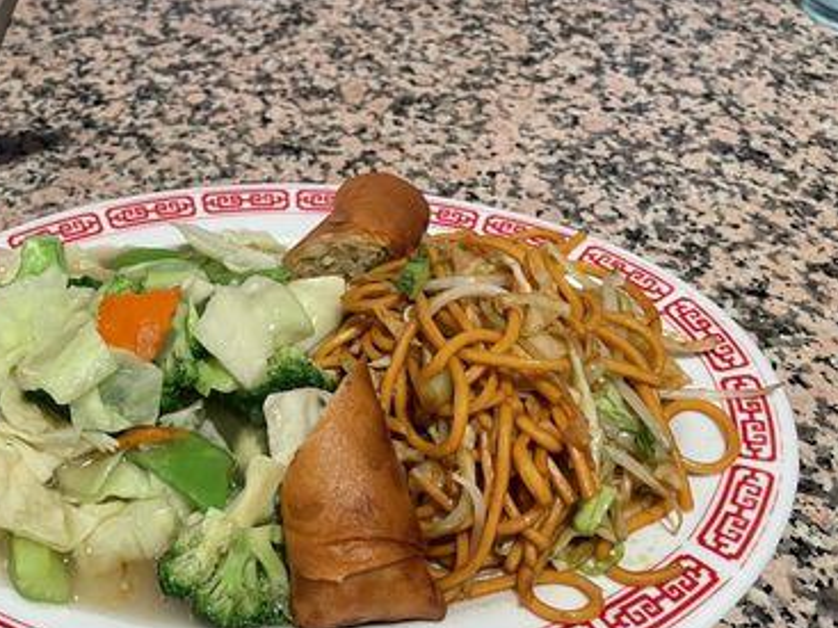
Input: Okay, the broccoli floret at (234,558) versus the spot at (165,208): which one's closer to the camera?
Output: broccoli floret at (234,558)
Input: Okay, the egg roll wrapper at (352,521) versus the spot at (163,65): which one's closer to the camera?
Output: egg roll wrapper at (352,521)
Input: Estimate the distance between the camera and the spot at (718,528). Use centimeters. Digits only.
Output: 48.1
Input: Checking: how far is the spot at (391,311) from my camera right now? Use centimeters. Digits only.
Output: 53.8
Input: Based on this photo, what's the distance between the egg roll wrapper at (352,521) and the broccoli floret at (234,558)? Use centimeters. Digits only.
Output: 3.8
